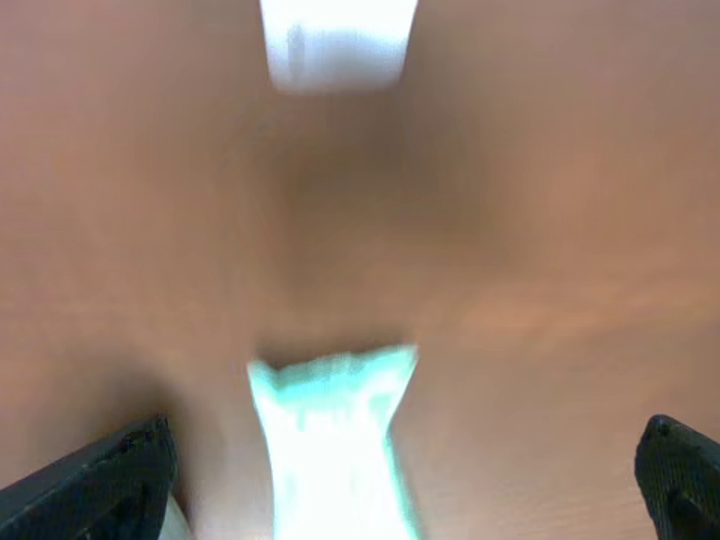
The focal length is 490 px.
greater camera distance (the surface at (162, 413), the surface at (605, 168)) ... The surface at (605, 168).
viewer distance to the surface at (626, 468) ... 304 millimetres.
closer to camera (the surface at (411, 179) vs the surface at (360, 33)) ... The surface at (360, 33).
